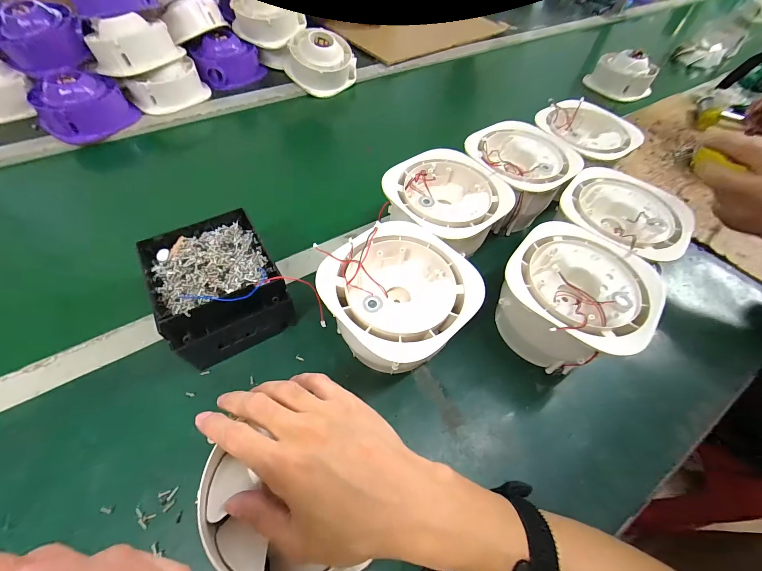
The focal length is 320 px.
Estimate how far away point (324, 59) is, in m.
0.662
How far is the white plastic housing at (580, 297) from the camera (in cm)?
35.6
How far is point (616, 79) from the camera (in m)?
0.819
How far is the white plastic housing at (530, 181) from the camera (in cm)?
48.4
